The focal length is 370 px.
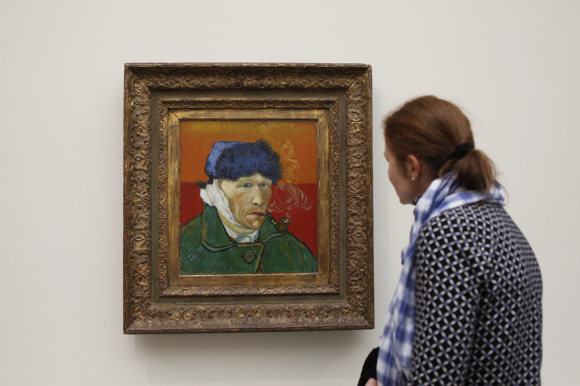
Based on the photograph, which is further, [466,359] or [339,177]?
[339,177]

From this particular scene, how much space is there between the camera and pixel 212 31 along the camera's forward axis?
162cm

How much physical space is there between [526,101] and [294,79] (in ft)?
3.51

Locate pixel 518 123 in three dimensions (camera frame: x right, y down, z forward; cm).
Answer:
(103, -31, 169)

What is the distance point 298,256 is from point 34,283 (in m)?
1.14

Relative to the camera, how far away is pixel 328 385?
64.7 inches

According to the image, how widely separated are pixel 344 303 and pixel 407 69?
106 cm

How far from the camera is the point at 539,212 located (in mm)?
1699

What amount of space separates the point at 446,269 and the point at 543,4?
5.32 ft

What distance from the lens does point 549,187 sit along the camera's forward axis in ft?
5.58

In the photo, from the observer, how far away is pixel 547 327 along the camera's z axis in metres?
1.69

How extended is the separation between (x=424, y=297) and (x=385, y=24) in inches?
51.2

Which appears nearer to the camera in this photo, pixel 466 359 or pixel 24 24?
pixel 466 359

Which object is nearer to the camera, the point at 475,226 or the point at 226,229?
the point at 475,226

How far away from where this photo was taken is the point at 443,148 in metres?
0.88

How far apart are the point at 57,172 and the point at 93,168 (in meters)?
0.15

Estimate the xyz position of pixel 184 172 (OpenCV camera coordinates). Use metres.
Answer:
(-0.45, -0.09, 1.58)

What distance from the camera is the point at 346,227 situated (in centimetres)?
157

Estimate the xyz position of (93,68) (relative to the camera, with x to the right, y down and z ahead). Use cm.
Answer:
(-85, -54, 162)

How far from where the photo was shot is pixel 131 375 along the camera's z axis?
162cm

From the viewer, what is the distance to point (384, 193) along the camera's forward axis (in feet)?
5.45
